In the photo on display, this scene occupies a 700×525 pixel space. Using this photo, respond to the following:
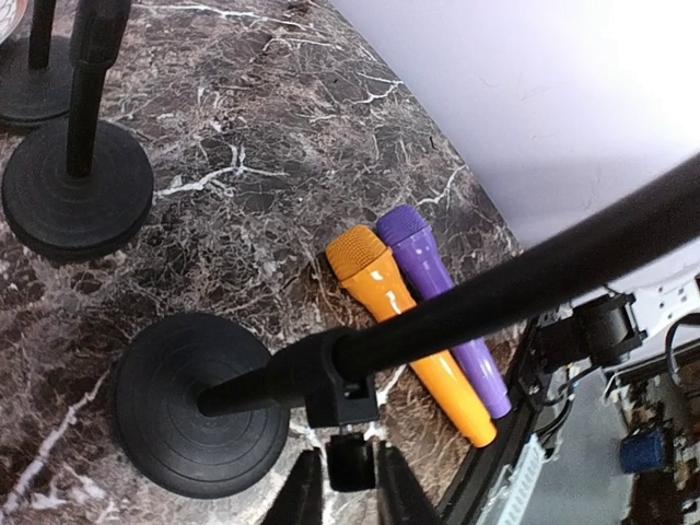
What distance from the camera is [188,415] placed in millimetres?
183

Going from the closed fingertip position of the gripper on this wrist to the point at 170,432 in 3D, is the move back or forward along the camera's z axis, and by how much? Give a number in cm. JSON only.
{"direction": "forward", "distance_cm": 8.1}

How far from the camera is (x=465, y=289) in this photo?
0.070 meters

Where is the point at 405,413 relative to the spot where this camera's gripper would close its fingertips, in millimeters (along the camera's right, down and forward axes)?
(51, 70, 199)

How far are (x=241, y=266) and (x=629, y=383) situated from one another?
0.757 meters

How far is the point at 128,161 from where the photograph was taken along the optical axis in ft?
0.726

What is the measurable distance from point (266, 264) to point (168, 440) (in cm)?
14.5

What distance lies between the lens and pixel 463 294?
70mm

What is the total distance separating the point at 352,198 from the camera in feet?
1.198

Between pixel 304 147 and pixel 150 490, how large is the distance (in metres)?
0.316

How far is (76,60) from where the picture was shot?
0.119 metres

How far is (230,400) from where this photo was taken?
0.152 meters

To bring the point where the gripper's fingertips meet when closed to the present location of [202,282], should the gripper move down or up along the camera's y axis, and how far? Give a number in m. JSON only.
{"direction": "up", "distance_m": 0.042}

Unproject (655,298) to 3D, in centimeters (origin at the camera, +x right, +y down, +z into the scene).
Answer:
(36.2, 3.9, 32.5)

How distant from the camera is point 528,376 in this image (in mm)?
411

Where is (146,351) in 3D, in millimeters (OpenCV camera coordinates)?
(-108, 48, 185)

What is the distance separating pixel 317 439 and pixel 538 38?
2.076 feet

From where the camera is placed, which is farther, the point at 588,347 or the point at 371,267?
the point at 588,347

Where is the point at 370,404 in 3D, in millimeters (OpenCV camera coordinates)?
(8, 37, 95)

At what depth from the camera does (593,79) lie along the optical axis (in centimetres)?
44.8

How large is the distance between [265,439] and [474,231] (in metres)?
0.392

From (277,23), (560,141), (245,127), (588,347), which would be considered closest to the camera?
(245,127)

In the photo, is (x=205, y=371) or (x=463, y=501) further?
(x=463, y=501)

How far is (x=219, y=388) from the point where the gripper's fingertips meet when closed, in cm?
9.3

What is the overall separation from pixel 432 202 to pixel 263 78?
0.249 metres

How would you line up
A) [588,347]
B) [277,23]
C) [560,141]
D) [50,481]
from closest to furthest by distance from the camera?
[50,481]
[588,347]
[277,23]
[560,141]

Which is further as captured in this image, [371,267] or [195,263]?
[371,267]
